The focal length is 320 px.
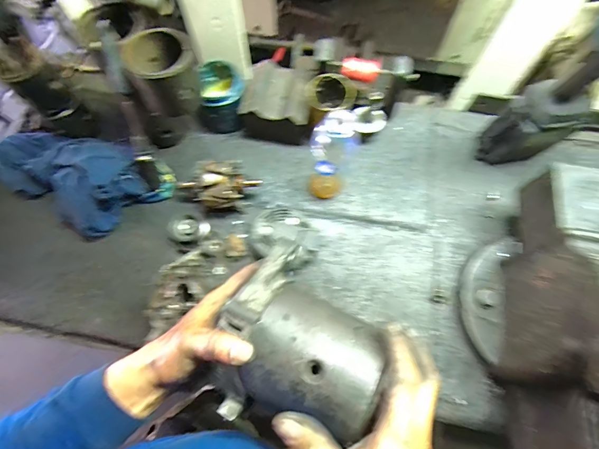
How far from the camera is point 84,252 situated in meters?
0.58

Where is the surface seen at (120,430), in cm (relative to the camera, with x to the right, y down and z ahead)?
(-17.4, 20.0, 31.0)

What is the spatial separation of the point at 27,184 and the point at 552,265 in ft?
2.88

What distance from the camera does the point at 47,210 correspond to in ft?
1.91

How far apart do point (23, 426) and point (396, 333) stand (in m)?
0.33

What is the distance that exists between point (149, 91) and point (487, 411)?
687 millimetres

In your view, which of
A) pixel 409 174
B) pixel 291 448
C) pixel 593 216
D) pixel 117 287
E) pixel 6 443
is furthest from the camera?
pixel 409 174

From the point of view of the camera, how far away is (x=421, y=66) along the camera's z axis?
102.1 centimetres

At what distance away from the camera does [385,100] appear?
60.9cm

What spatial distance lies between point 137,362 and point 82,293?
35.0cm

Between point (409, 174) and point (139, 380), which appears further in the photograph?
point (409, 174)

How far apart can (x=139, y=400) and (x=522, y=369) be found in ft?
1.50

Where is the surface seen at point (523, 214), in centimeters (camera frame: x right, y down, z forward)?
(37.3, -1.6, 53.2)

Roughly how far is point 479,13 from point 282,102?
0.72 m

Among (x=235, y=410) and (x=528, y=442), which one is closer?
(x=235, y=410)

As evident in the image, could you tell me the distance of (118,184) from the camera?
22.14 inches

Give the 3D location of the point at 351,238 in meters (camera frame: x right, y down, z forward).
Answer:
(0.095, 0.026, 0.587)

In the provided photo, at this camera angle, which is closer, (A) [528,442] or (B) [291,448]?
(B) [291,448]

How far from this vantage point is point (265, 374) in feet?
0.88

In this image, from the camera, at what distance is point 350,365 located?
0.26 meters

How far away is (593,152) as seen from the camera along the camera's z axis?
662mm

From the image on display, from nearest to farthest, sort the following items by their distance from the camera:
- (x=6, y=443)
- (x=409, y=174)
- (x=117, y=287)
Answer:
(x=6, y=443) → (x=117, y=287) → (x=409, y=174)

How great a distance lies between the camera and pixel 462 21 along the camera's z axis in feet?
3.09
